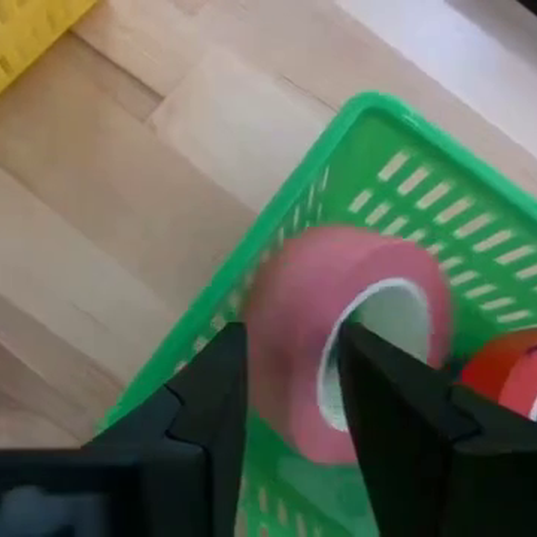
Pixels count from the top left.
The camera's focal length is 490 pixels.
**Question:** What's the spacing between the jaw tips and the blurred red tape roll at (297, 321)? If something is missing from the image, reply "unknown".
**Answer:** 0.008 m.

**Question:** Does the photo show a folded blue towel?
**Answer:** Nope.

